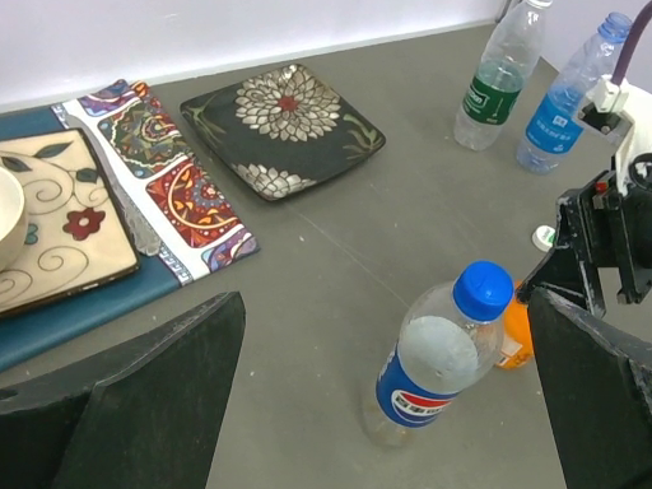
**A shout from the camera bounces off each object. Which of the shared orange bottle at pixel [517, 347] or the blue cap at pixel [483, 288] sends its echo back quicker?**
the blue cap

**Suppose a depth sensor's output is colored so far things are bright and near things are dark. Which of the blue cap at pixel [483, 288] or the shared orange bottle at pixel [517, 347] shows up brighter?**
the shared orange bottle

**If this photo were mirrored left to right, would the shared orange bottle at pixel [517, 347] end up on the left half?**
yes

